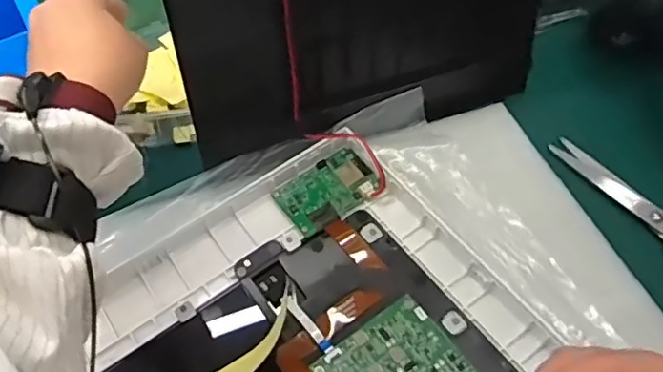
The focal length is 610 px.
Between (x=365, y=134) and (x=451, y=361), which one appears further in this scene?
(x=365, y=134)

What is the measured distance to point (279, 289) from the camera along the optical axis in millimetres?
361

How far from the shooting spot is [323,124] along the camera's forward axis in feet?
1.335

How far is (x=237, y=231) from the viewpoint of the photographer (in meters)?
0.383

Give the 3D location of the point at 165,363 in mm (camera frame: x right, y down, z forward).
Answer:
(-120, 125, 437)

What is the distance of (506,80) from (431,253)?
148 millimetres

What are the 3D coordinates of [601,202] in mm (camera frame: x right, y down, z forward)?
(173, 9, 416)

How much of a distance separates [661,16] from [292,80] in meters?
0.276

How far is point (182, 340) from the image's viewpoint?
1.470 ft

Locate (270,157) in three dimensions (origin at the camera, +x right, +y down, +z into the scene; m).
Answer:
(-0.042, -0.020, 0.404)

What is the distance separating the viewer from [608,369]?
24.8 cm

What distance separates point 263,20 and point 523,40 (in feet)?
0.651

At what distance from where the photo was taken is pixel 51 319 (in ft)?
0.679

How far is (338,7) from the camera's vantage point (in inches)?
14.05

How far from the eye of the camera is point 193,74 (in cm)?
34.6

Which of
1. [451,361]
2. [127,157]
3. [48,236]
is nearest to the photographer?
[48,236]

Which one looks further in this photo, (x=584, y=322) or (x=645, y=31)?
(x=645, y=31)

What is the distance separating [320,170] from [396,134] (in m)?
0.061

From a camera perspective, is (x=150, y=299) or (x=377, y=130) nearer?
(x=150, y=299)

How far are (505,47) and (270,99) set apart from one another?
0.568ft

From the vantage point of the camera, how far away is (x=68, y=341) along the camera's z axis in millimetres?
211

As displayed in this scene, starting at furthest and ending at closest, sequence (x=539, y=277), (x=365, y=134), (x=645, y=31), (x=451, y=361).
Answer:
(x=645, y=31) → (x=365, y=134) → (x=539, y=277) → (x=451, y=361)

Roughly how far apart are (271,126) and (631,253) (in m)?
0.231
